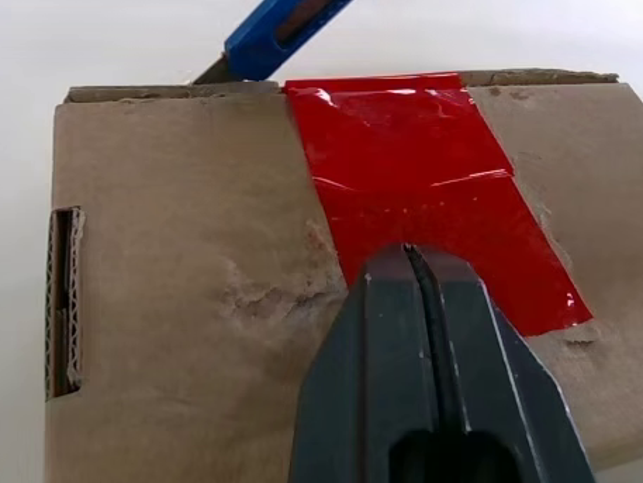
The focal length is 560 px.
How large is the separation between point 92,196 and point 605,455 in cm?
10.3

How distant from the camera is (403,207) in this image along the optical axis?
114mm

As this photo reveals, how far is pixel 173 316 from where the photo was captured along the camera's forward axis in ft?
0.318

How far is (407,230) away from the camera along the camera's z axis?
11.1 centimetres

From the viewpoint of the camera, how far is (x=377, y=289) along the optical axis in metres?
0.083

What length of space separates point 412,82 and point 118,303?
0.085 metres

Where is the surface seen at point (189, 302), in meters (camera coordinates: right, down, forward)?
(-0.022, 0.010, 0.098)

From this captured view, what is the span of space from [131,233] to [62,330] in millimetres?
21

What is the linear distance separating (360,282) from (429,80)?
2.79 inches

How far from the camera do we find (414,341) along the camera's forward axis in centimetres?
6.6

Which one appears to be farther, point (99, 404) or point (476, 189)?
point (476, 189)

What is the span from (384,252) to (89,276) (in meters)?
0.051

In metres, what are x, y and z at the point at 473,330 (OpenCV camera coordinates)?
(0.018, 0.011, 0.066)

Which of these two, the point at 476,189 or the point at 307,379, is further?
the point at 476,189

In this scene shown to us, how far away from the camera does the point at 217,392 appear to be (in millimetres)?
89

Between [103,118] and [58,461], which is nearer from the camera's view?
[58,461]

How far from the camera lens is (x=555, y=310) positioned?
0.104 meters

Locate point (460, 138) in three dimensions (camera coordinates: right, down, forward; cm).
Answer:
(3.2, -2.4, 12.8)

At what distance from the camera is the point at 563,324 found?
0.336 feet

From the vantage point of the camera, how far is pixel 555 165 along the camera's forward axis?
131 mm
